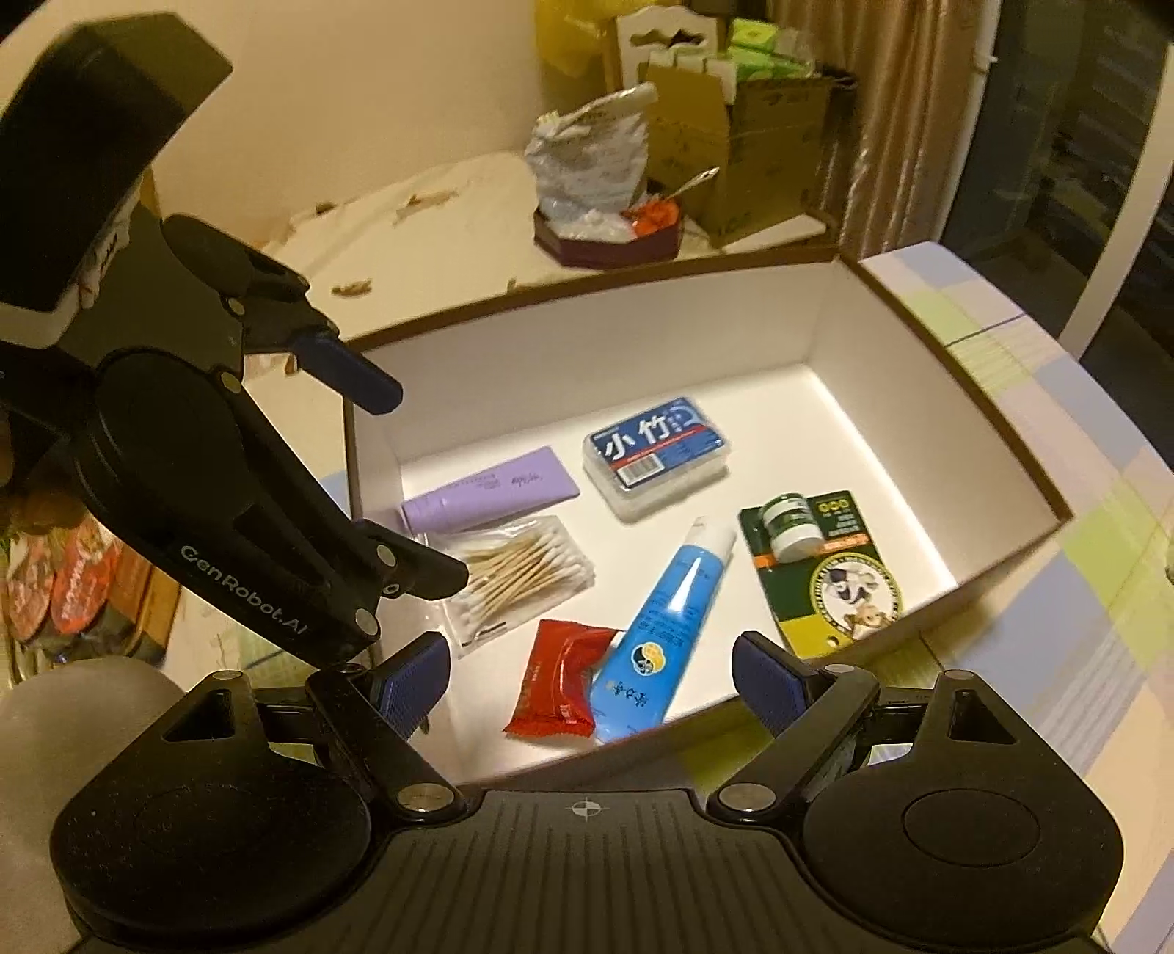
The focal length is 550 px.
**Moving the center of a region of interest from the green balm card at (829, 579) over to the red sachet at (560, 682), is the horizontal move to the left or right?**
left

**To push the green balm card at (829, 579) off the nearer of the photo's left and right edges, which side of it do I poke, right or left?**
left

